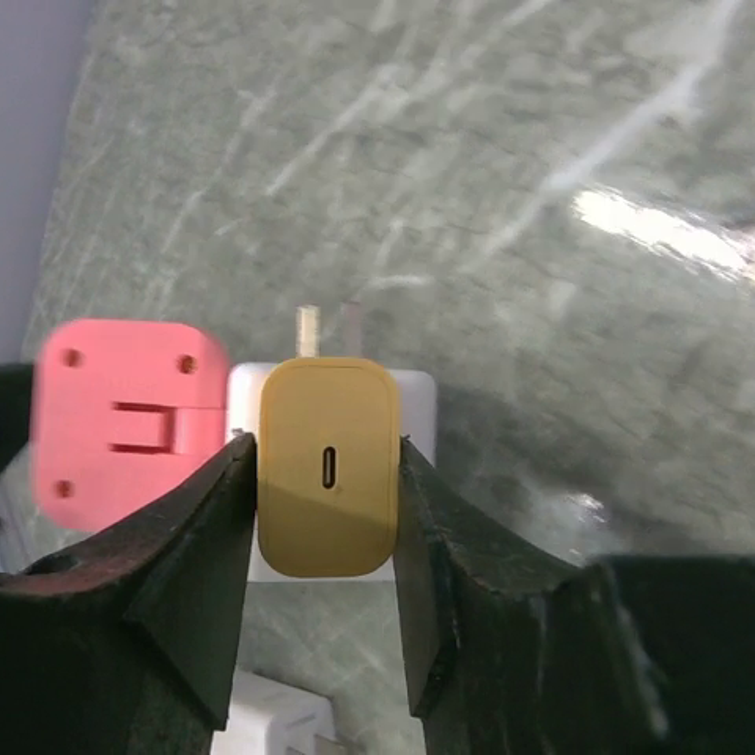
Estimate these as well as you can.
depth reading for the pink block near (129, 394):
192 mm
the yellow plug near (327, 471) real width:
28 mm
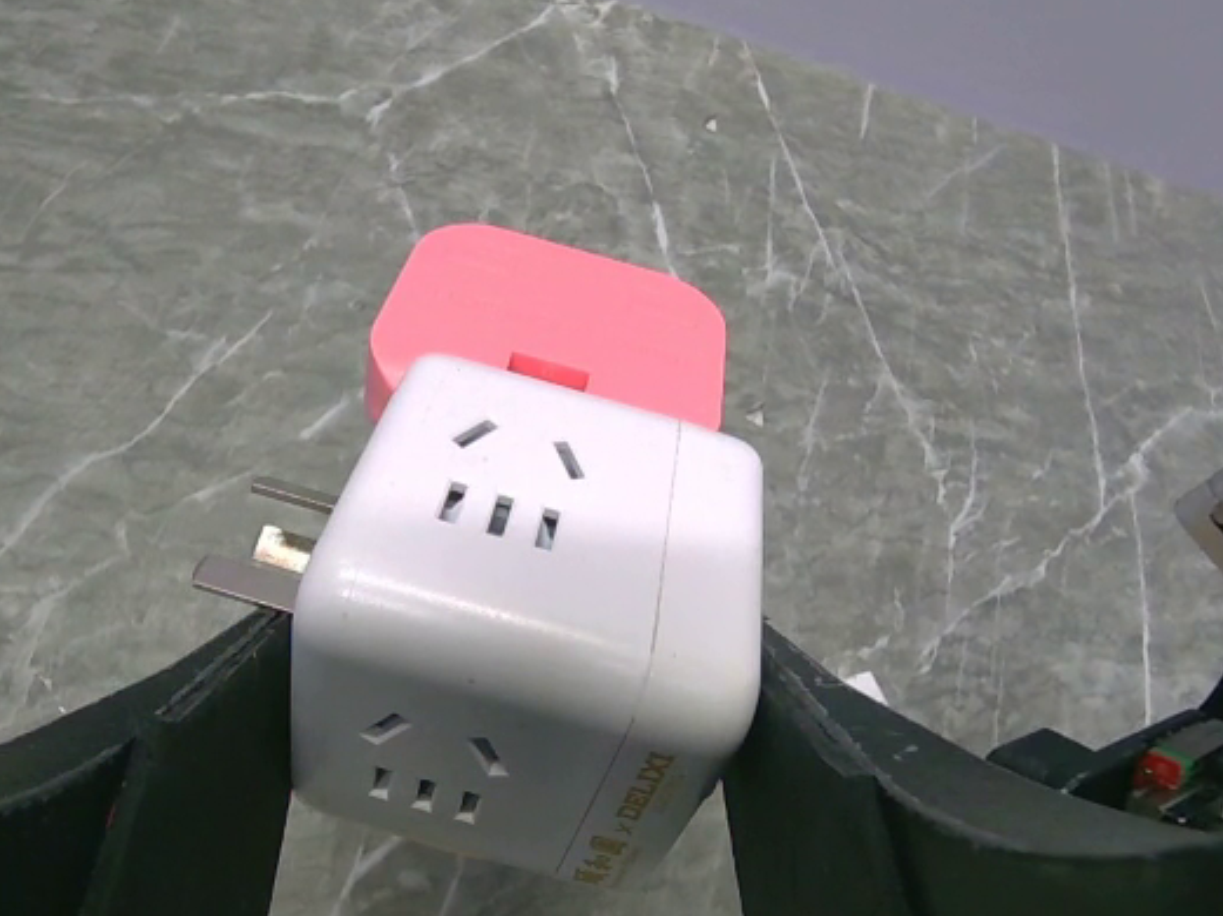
depth reading for the white cube socket adapter near (526, 635):
107 mm
the white cube socket adapter near (526, 635) real width:
55 mm
